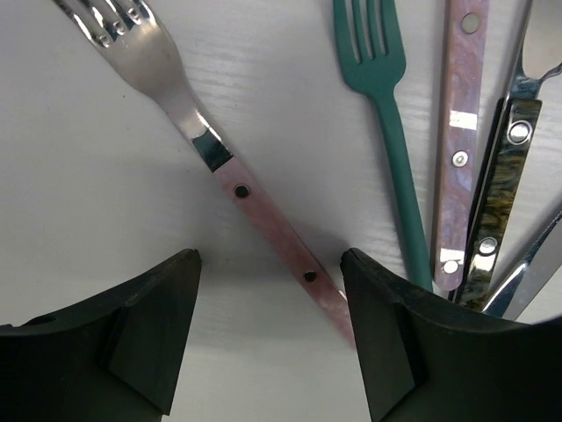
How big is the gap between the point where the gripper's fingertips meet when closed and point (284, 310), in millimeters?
31

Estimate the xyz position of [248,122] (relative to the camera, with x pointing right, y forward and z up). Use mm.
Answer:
(-13, 132, 36)

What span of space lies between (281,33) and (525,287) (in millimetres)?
150

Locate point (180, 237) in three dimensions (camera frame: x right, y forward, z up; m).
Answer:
(-0.045, 0.149, -0.009)

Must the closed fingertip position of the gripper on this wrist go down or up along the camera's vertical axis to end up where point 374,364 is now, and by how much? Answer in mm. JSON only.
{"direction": "down", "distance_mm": 27}

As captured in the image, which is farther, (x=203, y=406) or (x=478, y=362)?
(x=203, y=406)

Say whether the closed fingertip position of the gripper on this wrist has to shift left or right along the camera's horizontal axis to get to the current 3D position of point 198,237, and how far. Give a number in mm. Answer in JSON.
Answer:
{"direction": "left", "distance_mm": 31}

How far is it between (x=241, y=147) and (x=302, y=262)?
5.4 centimetres

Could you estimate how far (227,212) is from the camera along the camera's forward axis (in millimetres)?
144

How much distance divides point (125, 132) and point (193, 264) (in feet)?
0.192

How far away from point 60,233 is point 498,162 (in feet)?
0.601

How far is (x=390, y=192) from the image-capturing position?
14.1cm

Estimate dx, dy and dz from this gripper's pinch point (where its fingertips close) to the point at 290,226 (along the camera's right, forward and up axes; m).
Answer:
(0.009, -0.006, 0.012)

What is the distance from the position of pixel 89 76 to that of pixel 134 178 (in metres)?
0.041

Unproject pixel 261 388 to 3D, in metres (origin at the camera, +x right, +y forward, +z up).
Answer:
(-0.011, 0.176, -0.089)

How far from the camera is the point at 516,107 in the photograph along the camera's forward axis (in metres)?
0.124

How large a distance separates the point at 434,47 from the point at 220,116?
0.082 metres

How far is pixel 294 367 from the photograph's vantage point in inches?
6.75

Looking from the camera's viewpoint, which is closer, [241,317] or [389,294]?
[389,294]

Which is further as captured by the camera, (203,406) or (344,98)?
(203,406)

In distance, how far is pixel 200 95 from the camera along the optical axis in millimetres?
129

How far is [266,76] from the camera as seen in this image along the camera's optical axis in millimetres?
127

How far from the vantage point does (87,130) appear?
0.440 ft

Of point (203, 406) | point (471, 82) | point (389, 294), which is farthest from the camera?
point (203, 406)

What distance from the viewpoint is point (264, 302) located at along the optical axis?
159 millimetres

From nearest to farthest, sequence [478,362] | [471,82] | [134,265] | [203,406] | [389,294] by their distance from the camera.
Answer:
[478,362] → [389,294] → [471,82] → [134,265] → [203,406]

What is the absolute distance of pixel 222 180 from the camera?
135mm
